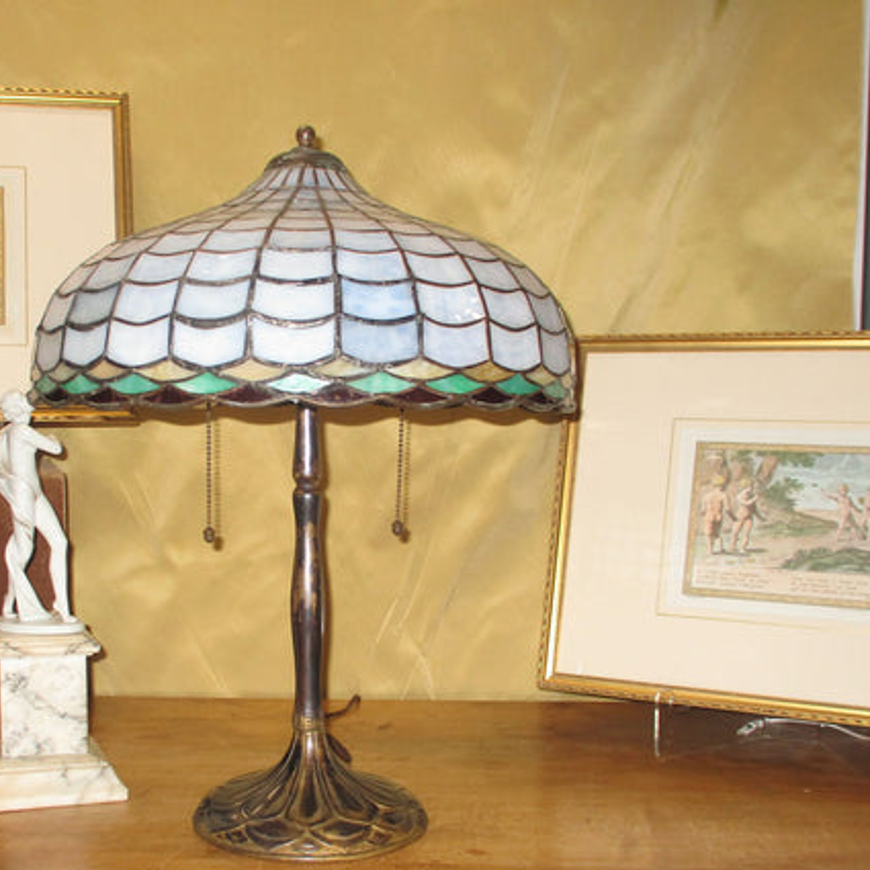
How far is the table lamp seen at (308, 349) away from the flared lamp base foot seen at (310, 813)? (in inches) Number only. 15.2
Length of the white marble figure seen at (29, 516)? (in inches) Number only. 7.6
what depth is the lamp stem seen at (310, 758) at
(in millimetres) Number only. 1372
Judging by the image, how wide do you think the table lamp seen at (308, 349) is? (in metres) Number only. 0.363
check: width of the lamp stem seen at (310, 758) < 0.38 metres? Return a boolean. True
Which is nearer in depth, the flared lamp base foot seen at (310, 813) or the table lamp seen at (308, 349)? table lamp
